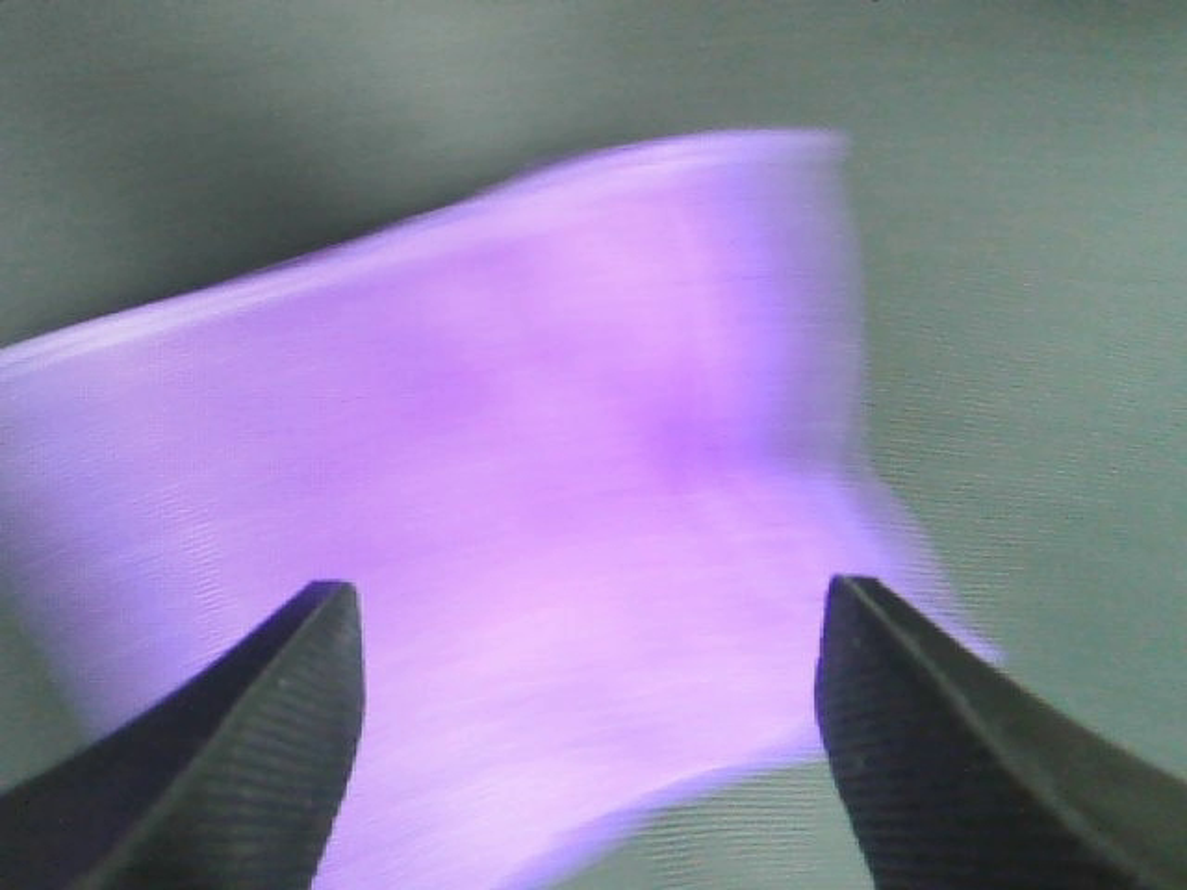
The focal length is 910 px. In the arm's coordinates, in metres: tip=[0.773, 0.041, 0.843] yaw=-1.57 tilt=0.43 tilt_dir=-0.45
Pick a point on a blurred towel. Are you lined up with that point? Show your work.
Blurred towel: at (483, 462)
Where the gripper would land: (497, 542)
Offset right in the image ≈ -0.003 m
Offset up in the image ≈ 0.020 m
Image right, in the arm's axes = (cos(yaw), sin(yaw)) = (cos(-1.57), sin(-1.57)) = (0.001, -1.000)
Image up, in the arm's axes = (-sin(yaw), cos(yaw)) = (1.000, 0.001)
Move = offset right × image right + offset up × image up = -0.003 × (0.001, -1.000) + 0.020 × (1.000, 0.001) = (0.020, 0.003) m
Goal = tip + move = (0.773, 0.041) + (0.020, 0.003) = (0.793, 0.044) m
Length of the move = √(0.020² + 0.003²) = 0.02022 m
Lined up (within 0.02 m)? 0.02022 ≥ 0.02, so no
